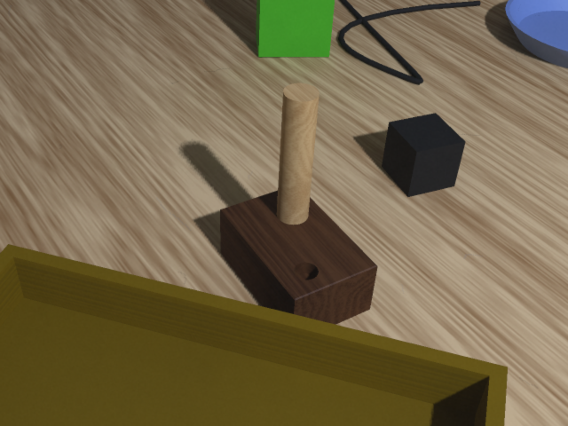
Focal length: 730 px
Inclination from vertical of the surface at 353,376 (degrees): 0 deg
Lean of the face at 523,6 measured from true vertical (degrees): 36 deg
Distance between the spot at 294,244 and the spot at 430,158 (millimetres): 104 millimetres
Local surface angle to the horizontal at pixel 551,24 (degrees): 0 deg
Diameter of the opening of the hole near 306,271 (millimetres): 10 millimetres
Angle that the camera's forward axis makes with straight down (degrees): 50 deg
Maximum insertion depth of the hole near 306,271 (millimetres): 6 millimetres
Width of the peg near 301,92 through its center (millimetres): 14 millimetres
